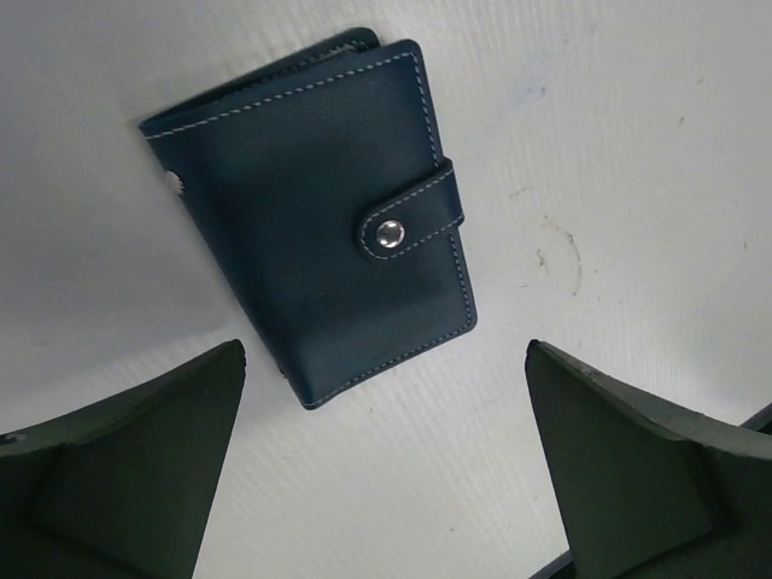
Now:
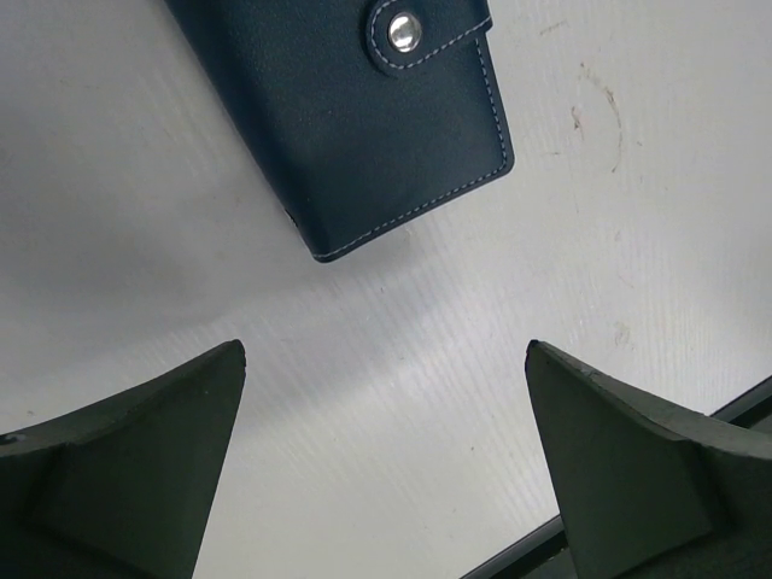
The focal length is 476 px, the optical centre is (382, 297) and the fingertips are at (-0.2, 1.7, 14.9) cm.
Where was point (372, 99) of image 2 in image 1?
[359, 282]
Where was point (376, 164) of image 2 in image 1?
[359, 331]
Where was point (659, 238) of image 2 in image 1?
[615, 340]
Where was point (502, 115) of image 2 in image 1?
[469, 286]
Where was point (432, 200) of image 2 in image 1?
[405, 354]
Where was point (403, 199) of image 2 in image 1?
[379, 355]
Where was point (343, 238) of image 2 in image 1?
[326, 389]
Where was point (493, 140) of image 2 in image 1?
[460, 306]
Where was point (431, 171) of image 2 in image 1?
[405, 333]
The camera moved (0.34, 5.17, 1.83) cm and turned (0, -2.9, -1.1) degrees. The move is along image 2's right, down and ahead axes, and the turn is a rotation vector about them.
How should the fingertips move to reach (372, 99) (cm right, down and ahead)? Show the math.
In image 1: (359, 282)
Lens distortion: small
With the camera's turn undone = (359, 282) rotated by (0, 2.9, 1.1) degrees = (383, 282)
Disparity in y = 282 − 99 = 183 px
Pixels from centre = 282 − 297 = -15 px
Depth = (focal length × move down − pixels from centre × move ahead) ÷ disparity = (476 × 5.17 − (-15) × 1.83) ÷ 183 = (2460.92 − (-27.45)) ÷ 183 = 2488.37 ÷ 183 = 13.6 cm
Right of the camera = (x − centre x) × depth ÷ focal length = (372 − 382) × 13.6 ÷ 476 = -0.3 cm
Down from the camera = (y − centre y) × depth ÷ focal length = (99 − 297) × 13.6 ÷ 476 = -5.7 cm
From the fingertips = (right, down, depth) − fingertips = (-0.3, -5.7, 13.6) − (-0.2, 1.7, 14.9) = (-0.1, -7.4, -1.3) cm
Between the fingers? no
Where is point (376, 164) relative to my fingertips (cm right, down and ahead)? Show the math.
In image 1: (359, 331)
Lens distortion: small
With the camera's turn undone = (359, 331) rotated by (0, 2.9, 1.1) degrees = (382, 331)
Disparity in y = 331 − 164 = 167 px
Pixels from centre = 331 − 297 = 34 px
Depth = (focal length × move down − pixels from centre × move ahead) ÷ disparity = (476 × 5.17 − 34 × 1.83) ÷ 167 = (2460.92 − 62.22) ÷ 167 = 2398.7 ÷ 167 = 14.4 cm
Right of the camera = (x − centre x) × depth ÷ focal length = (376 − 382) × 14.4 ÷ 476 = -0.2 cm
Down from the camera = (y − centre y) × depth ÷ focal length = (164 − 297) × 14.4 ÷ 476 = -4.0 cm
From the fingertips = (right, down, depth) − fingertips = (-0.2, -4.0, 14.4) − (-0.2, 1.7, 14.9) = (0.0, -5.7, -0.5) cm
Between the fingers? no
